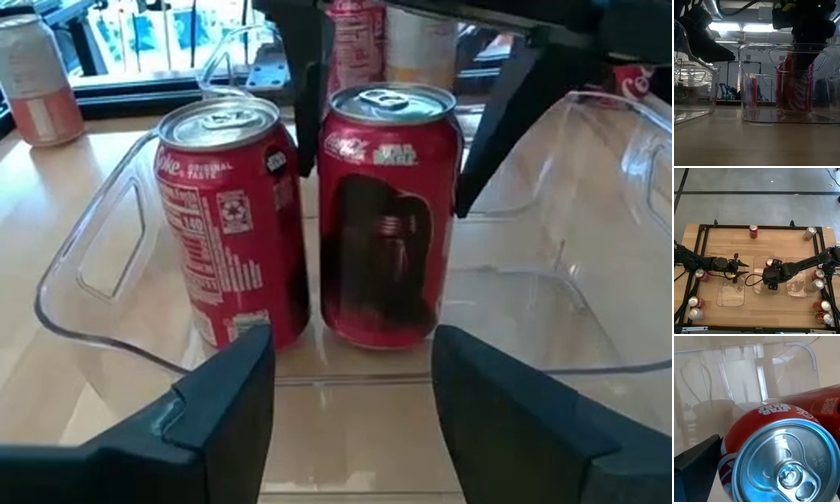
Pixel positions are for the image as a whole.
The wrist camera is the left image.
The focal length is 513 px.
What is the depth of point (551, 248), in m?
0.333
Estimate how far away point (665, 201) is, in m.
0.363
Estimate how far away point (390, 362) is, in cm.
27.1
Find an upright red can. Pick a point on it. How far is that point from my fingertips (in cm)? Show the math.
Where the fingertips would meet: pixel (338, 351), depth ≈ 11.0 cm
Upright red can: pixel (390, 215), depth ≈ 21.5 cm
Forward = object depth − fingertip depth = 21.5 − 11.0 = 10.5 cm
Right of the fingertips ≈ 3.1 cm
Down from the fingertips ≈ -3.9 cm
Distance = √(forward² + right² + down²) = √(10.5² + 3.1² + (-3.9)²) = 11.6 cm
